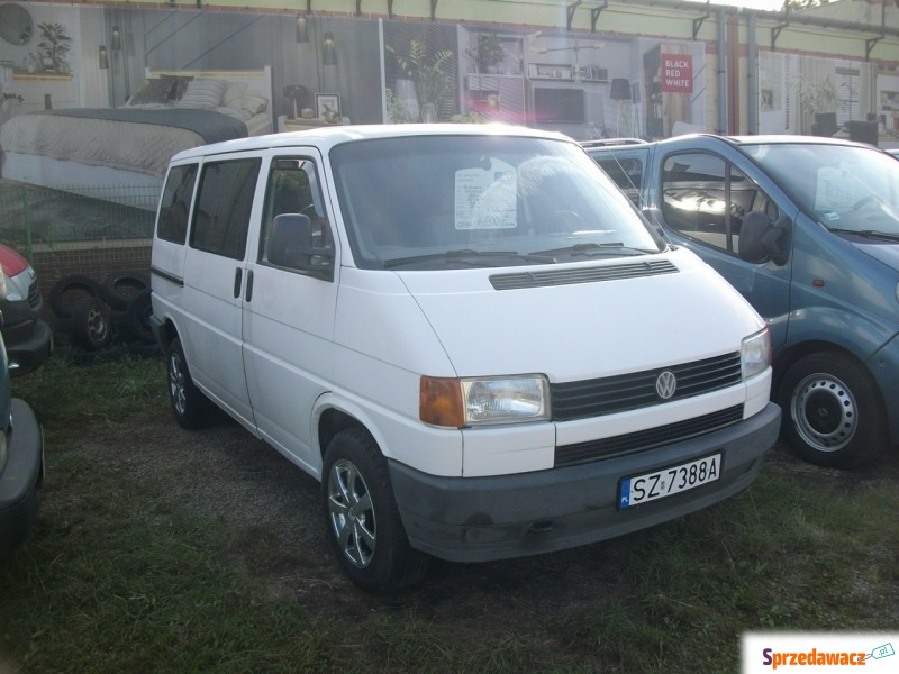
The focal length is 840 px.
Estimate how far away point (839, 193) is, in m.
5.500
